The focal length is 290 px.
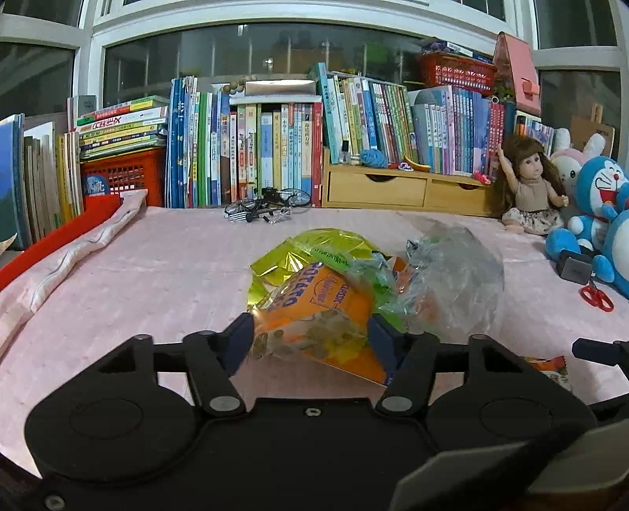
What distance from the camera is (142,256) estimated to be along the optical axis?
377 millimetres

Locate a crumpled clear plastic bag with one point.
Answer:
(452,283)

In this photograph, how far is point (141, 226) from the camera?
484mm

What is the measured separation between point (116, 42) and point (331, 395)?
1053mm

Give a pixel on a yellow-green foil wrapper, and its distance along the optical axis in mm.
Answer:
[285, 261], 310 mm

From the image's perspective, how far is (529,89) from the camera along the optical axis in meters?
0.55

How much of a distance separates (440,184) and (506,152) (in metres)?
0.19

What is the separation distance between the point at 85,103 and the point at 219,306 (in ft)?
2.70

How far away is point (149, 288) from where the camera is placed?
12.10 inches

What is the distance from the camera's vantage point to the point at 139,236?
0.45 metres

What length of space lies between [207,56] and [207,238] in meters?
0.67

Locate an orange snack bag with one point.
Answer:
(315, 314)

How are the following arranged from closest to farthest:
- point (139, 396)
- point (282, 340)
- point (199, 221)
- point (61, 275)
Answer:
point (139, 396), point (282, 340), point (61, 275), point (199, 221)

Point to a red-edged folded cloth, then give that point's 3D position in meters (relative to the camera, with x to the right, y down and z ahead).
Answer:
(71,251), at (-0.342, 0.005, 0.315)

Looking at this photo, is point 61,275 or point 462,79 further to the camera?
point 462,79

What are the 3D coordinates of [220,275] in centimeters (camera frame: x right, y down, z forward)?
(-11.1, 3.3, 34.5)

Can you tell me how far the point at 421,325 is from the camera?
0.569 feet

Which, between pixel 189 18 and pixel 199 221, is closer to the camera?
pixel 199 221

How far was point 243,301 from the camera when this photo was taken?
30.0cm

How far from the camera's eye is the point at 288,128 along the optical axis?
61.5 centimetres

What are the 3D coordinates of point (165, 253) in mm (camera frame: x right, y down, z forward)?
(-212, 8, 391)
